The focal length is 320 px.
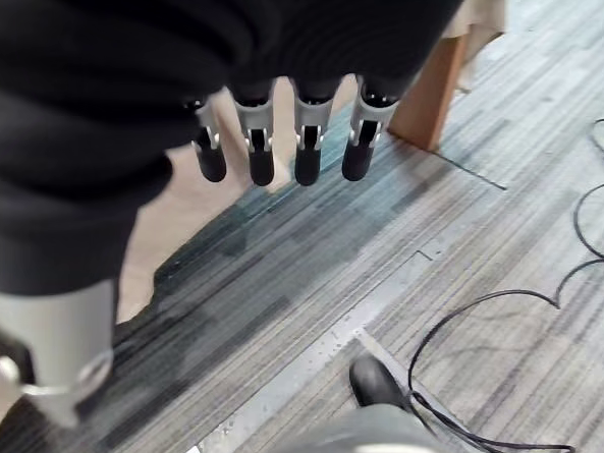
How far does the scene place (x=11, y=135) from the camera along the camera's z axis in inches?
1.93

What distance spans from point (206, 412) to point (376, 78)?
58.6 cm

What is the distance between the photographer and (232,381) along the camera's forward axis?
543mm

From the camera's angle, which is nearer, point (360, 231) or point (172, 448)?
point (172, 448)

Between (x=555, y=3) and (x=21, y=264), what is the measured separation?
1.467 metres

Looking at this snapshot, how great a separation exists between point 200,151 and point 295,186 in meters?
0.599

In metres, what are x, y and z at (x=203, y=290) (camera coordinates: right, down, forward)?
(-0.203, 0.133, 0.648)

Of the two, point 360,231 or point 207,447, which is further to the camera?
point 360,231

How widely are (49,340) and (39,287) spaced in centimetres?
1.8

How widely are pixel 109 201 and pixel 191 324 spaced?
60.7cm

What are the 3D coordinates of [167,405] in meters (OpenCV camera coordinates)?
(-0.233, 0.311, 0.534)

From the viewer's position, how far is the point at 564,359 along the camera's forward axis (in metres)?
0.492

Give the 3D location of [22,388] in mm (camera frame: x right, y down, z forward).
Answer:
(-76, 44, 83)

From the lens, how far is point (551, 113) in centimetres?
79.7

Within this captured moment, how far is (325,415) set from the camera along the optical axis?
495mm

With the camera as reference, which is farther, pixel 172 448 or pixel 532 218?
pixel 532 218

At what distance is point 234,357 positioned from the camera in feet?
1.853

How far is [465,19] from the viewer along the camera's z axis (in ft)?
1.695

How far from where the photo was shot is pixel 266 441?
486mm

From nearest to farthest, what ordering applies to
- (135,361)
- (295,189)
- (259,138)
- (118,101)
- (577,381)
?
(118,101) < (259,138) < (577,381) < (135,361) < (295,189)

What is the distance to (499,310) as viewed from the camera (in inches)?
21.61

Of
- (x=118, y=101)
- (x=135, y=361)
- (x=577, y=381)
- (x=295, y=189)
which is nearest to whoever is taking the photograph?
(x=118, y=101)

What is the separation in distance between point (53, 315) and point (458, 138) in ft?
2.844
